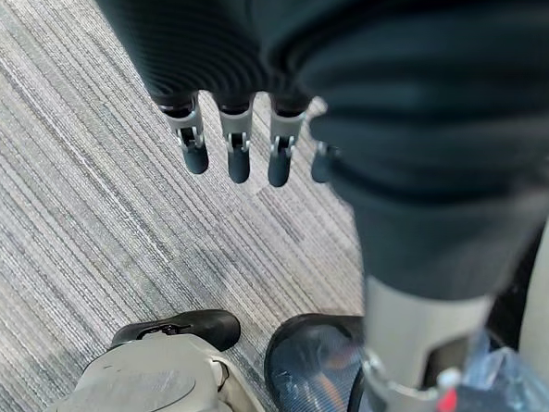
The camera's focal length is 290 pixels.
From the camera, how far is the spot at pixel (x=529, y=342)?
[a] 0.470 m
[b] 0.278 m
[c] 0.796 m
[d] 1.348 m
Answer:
[a]
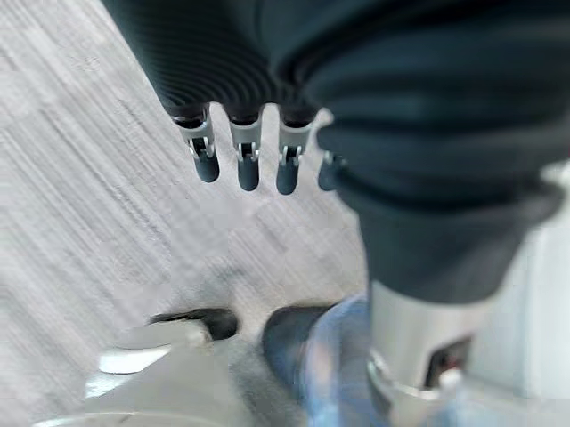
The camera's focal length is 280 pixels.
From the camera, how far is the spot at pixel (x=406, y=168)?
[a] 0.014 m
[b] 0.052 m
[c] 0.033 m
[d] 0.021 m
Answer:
[b]
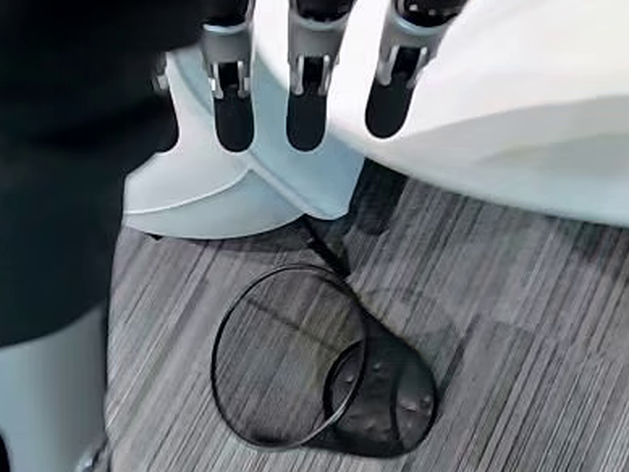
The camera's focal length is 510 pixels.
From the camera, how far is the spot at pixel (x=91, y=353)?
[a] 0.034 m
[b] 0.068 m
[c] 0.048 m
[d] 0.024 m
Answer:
[b]
